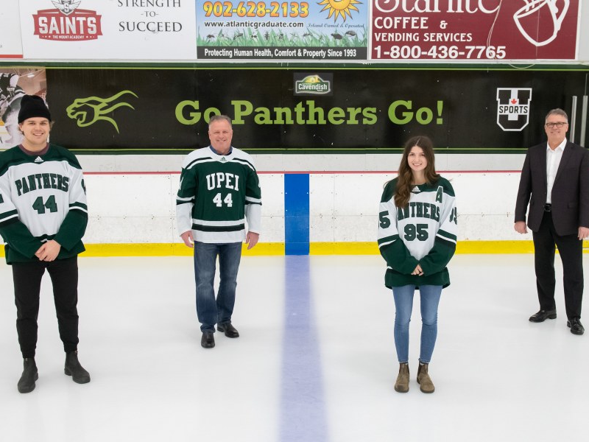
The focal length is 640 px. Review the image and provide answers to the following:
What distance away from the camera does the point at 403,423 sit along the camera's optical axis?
299 cm

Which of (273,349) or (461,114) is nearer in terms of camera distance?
(273,349)

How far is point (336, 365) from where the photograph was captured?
378 centimetres

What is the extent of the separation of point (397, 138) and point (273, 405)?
6.40m

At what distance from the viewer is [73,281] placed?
3.40 m

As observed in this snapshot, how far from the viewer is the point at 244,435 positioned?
291cm

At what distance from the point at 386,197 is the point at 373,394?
1.04m

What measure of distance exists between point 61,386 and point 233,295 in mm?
1232

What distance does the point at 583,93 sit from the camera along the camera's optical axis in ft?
29.6

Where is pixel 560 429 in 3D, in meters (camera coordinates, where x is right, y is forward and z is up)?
(1.23, 2.95, -0.97)

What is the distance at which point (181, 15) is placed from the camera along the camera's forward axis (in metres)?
8.46

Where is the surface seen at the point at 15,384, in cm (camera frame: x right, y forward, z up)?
(-152, 347, -89)

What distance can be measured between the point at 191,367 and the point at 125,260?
3.13 meters

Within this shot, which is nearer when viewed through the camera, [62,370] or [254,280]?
[62,370]

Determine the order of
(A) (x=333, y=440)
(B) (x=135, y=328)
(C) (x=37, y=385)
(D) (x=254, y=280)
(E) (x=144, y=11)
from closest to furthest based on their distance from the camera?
(A) (x=333, y=440), (C) (x=37, y=385), (B) (x=135, y=328), (D) (x=254, y=280), (E) (x=144, y=11)

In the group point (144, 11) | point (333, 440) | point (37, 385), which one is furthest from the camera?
point (144, 11)

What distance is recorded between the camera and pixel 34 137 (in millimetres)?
3180

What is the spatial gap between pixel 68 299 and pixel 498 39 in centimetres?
724

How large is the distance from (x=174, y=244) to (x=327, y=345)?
10.3 feet

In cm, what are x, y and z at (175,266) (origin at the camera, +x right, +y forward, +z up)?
(-119, 635, -45)

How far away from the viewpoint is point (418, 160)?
308 centimetres

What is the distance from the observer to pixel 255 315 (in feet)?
15.6

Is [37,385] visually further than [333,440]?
Yes
